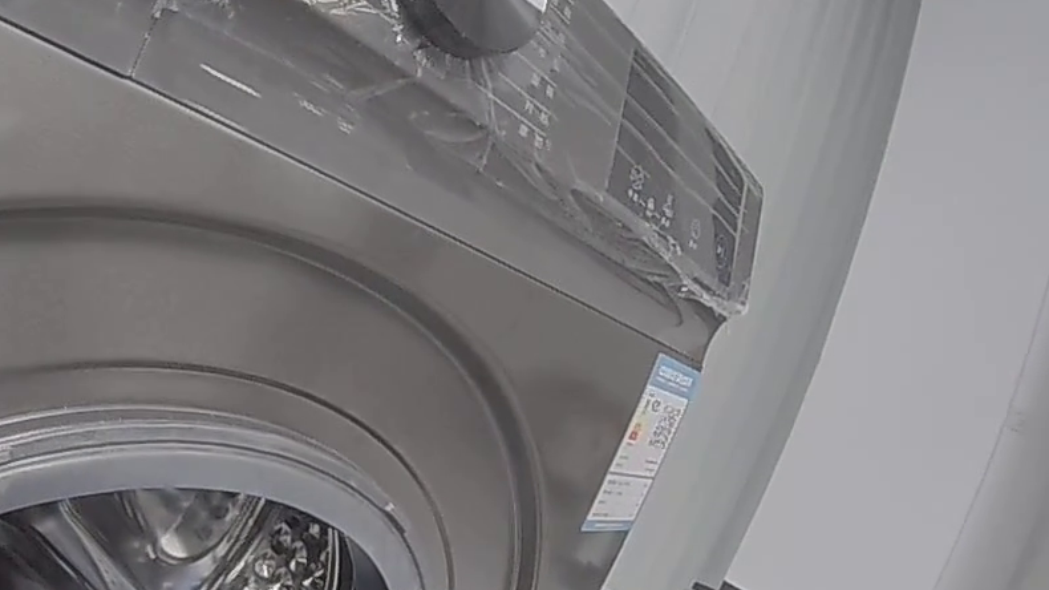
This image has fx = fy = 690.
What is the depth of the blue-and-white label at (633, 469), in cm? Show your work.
True size ≈ 10.9 cm
Opposite edges: (606, 530), (682, 362)
Size in pixels = √((682 - 606)² + (530 - 362)²) = 184 px
Depth = focal length × true size / size in pixels = 690 × 10.9 / 184 = 40.9 cm
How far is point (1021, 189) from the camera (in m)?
2.039
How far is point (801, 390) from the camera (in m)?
2.333
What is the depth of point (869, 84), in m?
2.095
